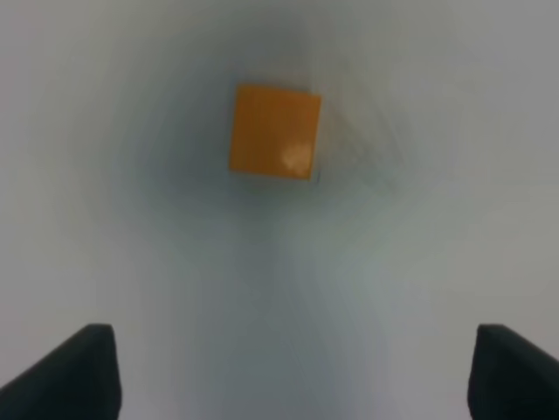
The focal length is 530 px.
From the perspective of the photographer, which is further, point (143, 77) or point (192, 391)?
point (192, 391)

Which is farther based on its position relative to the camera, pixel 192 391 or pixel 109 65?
pixel 192 391

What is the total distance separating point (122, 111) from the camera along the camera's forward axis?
303 mm

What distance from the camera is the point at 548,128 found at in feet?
0.98

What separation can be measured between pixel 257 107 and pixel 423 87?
3.82 inches

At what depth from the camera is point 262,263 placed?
1.042 feet

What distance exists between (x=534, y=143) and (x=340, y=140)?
10.9cm

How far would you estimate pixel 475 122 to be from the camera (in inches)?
11.84

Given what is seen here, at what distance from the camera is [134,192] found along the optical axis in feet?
1.02

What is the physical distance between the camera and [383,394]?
1.081 ft

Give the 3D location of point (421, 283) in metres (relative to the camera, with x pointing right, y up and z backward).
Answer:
(0.085, -0.045, -0.318)

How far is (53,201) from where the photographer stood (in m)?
0.31

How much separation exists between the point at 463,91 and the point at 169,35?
6.52 inches

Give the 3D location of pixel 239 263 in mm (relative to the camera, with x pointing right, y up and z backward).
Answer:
(-23, -34, -318)

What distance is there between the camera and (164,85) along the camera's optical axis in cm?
30.0

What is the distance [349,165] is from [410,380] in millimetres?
137

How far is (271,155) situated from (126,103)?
0.09 meters

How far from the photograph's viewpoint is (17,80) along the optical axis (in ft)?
0.98

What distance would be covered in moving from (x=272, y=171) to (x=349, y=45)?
86 mm

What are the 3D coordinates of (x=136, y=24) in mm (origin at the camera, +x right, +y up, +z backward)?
(-78, 100, -295)
